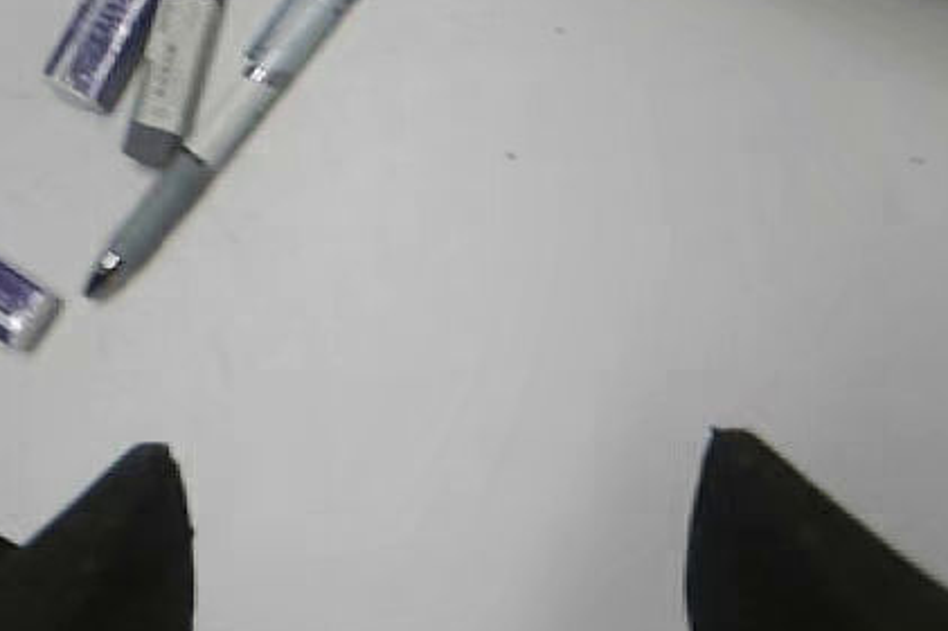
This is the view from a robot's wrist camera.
From the end effector fingertips to the pen at (x=233, y=120) it is 23.9 centimeters.
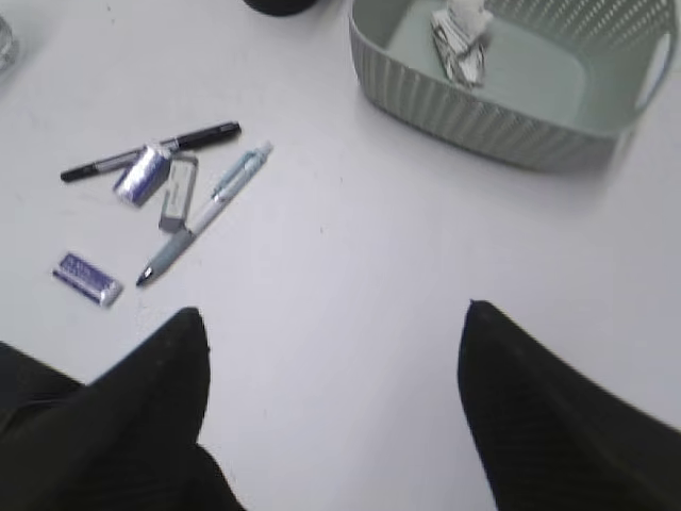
From the end effector fingertips to the pens at (x=201, y=219) it is 28.5 centimeters.
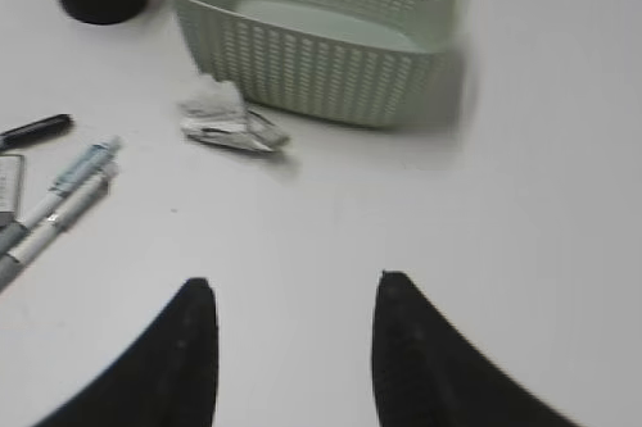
From the end effector fingertips to the paper at (x=229, y=121) it is 34.4 centimeters.
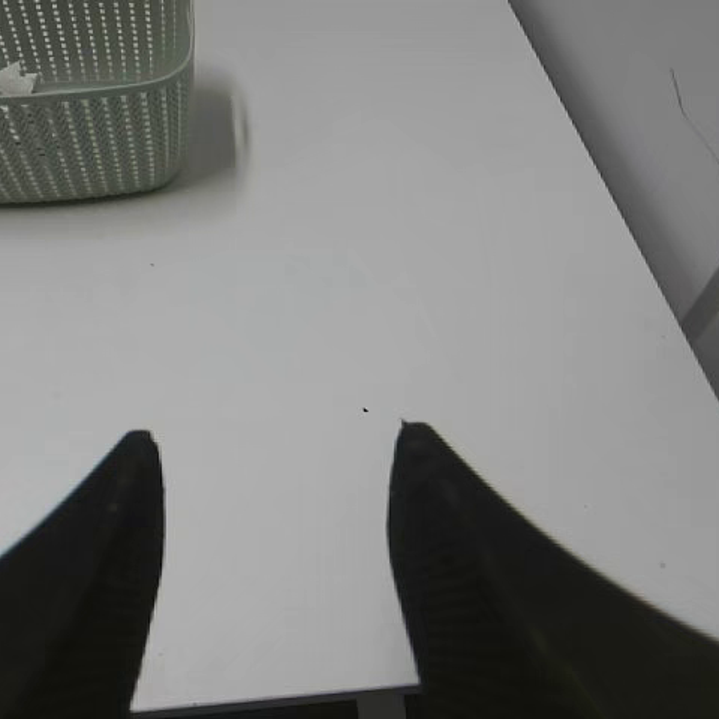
From the end effector fingertips to the basket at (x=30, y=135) it is 36.9 centimeters.
